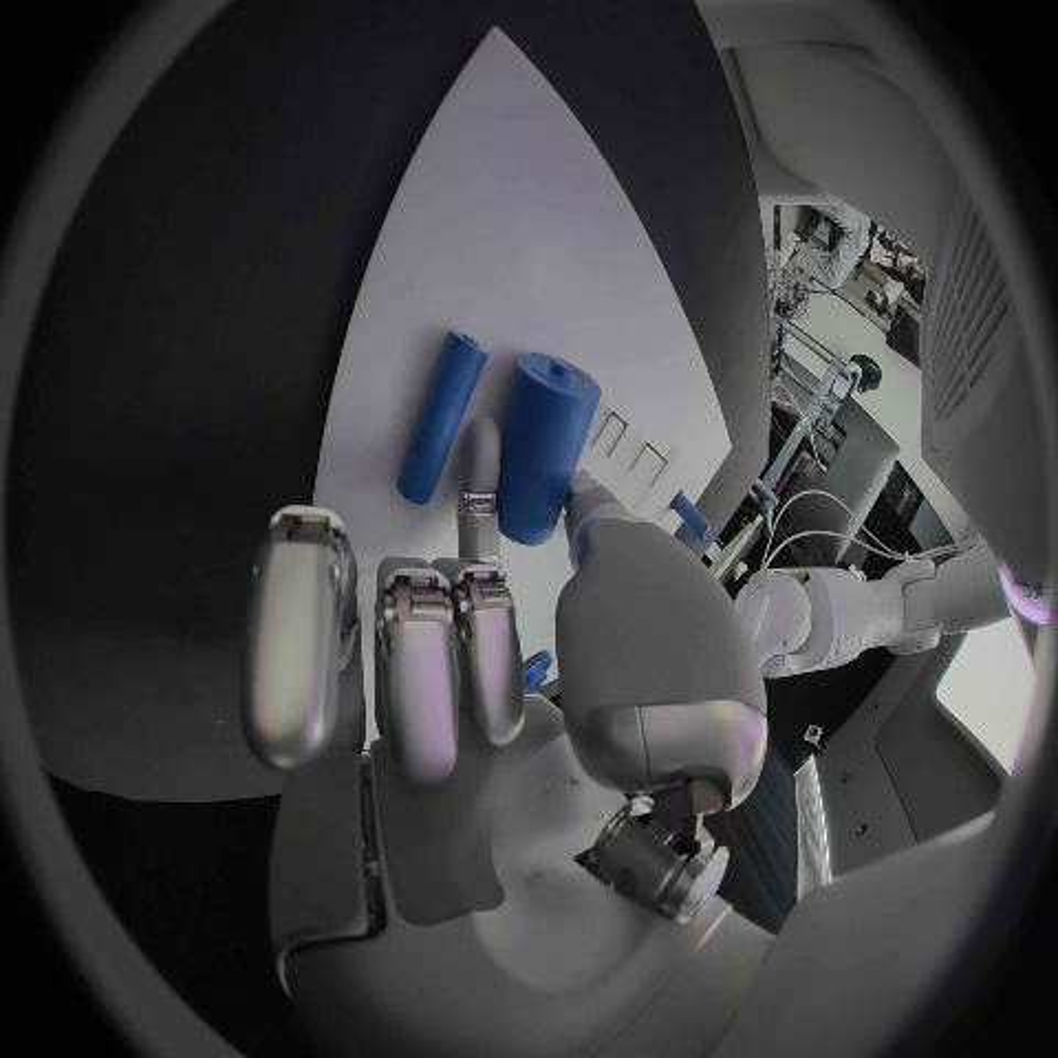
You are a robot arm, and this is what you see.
the thick blue cylinder at pixel (545, 441) depth (from camera) - 102 millimetres
the thinner blue cylinder at pixel (441, 411) width (real) - 15 millimetres
the board at pixel (474, 221) distance from lens - 72 millimetres
